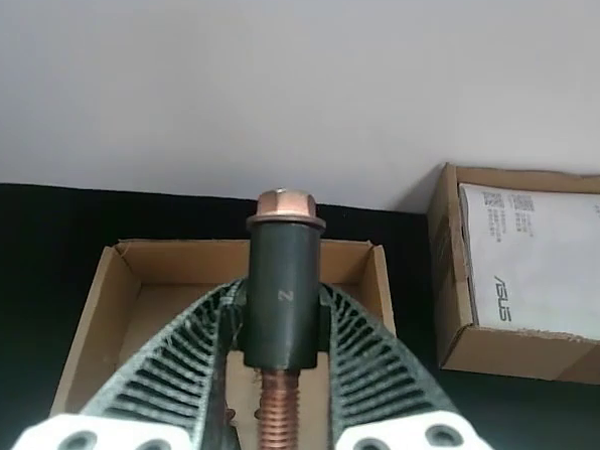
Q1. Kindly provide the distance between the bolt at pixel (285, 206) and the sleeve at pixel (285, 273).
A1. approx. 1.7 centimetres

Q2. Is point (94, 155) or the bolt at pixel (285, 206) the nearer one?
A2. the bolt at pixel (285, 206)

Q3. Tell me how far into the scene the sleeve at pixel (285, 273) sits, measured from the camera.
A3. approx. 11.7 centimetres

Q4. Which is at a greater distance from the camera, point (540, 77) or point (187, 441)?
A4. point (540, 77)

